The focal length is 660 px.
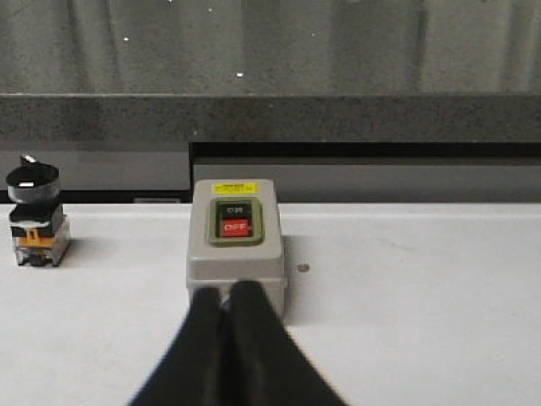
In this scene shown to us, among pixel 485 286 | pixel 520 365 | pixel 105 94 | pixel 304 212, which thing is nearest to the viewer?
pixel 520 365

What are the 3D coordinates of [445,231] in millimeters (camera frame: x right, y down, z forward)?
(129, 20, 507)

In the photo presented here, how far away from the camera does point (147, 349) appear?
385 millimetres

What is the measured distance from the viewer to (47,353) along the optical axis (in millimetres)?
379

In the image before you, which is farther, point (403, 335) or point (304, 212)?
point (304, 212)

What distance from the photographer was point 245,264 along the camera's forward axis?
0.38 m

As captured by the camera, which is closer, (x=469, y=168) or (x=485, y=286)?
(x=485, y=286)

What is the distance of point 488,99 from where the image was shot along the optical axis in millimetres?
491

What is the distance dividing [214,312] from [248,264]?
0.923 ft

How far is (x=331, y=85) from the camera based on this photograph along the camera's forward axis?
0.51m

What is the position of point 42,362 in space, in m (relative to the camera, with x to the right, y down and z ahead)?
(-0.128, 0.089, 0.371)

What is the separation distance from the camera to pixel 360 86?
20.00 inches

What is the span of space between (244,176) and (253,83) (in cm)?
7.5

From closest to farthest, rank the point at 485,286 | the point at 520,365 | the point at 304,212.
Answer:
the point at 520,365 < the point at 485,286 < the point at 304,212

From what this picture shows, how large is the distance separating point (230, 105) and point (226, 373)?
1.358ft

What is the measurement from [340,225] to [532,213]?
150 millimetres

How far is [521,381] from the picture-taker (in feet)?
1.22

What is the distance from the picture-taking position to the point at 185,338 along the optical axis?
0.306 ft

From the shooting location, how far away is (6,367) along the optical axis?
1.204 ft

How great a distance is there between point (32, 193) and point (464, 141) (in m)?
0.31

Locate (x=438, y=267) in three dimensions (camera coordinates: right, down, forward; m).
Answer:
(0.113, 0.043, 0.463)

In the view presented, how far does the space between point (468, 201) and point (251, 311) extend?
0.47m

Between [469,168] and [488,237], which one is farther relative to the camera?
[469,168]
